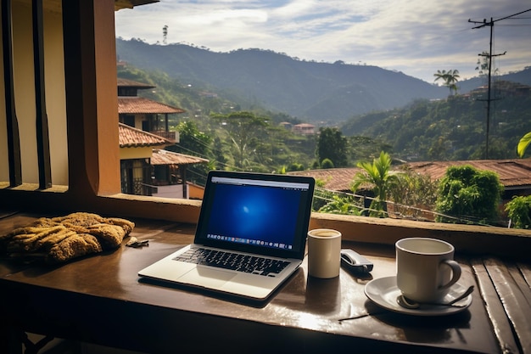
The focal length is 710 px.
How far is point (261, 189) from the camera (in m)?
1.801
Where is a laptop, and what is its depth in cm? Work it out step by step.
Position in the image: (243, 235)
Edge pixels: (172, 283), (313, 182)
Span in the image = √((313 - 172)² + (283 - 182)²) = 173 px
Physical span ≈ 42.5 cm
Distance = focal length · physical span / span in the image = 710 · 42.5 / 173 = 174.4 cm
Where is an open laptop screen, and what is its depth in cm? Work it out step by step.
Position in the image: (256, 213)
Edge pixels: (201, 211), (309, 215)
Span in the image = √((309 - 201)² + (215 - 211)²) = 108 px
Physical span ≈ 27.0 cm
Distance = focal length · physical span / span in the image = 710 · 27.0 / 108 = 177.5 cm
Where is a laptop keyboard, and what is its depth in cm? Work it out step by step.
Position in the image: (233, 261)
Edge pixels: (175, 257), (284, 267)
Span in the image = √((284 - 175)² + (267 - 257)²) = 109 px
Physical span ≈ 26.1 cm
Distance = focal length · physical span / span in the image = 710 · 26.1 / 109 = 170.0 cm
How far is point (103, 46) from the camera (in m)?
2.339
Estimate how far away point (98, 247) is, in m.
1.844
